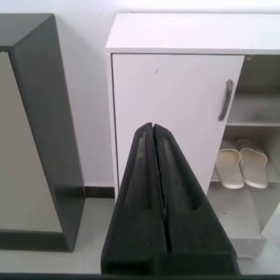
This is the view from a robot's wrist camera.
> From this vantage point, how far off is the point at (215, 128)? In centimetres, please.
55.2 centimetres
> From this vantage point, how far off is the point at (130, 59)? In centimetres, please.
45.6 centimetres
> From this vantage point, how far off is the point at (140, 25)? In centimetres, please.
56.3 centimetres
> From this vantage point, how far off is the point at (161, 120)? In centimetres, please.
53.8 centimetres
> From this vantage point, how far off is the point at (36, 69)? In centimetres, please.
55.2 centimetres
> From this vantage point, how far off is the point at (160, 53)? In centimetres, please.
45.3 centimetres
